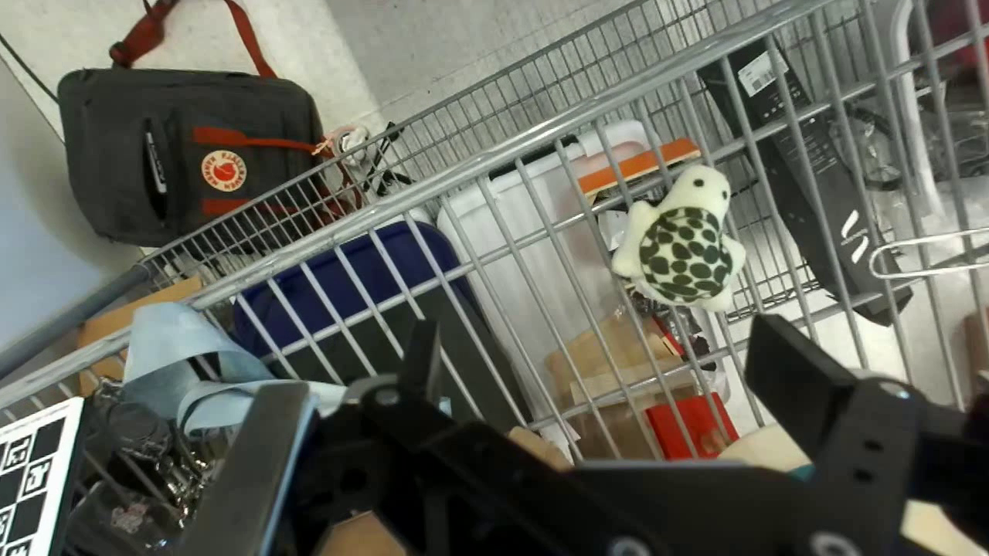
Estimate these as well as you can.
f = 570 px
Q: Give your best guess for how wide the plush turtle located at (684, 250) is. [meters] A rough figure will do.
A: 0.06
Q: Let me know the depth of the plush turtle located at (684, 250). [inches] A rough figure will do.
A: 10
